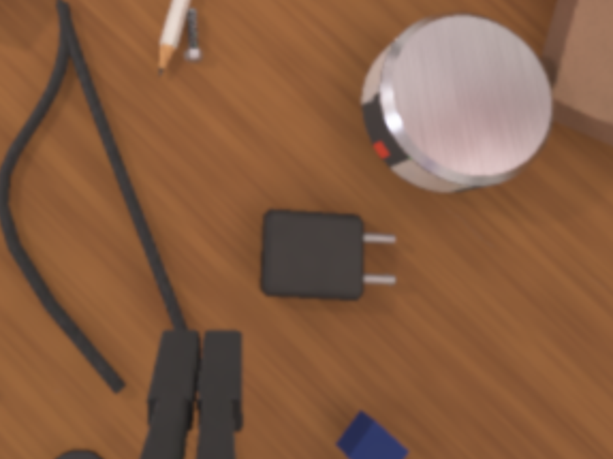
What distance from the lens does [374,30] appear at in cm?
30.3

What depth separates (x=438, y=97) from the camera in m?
0.270

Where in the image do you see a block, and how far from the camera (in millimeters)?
(372, 449), 270 millimeters

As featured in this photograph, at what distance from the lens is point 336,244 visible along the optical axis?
27.5 centimetres

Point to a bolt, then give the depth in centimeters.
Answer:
[193, 39], 27.4 centimeters

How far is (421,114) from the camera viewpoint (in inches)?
10.53

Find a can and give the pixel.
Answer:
(458, 103)

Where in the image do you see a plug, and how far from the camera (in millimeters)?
(317, 255), 272 millimeters

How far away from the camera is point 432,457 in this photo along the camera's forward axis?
296 mm
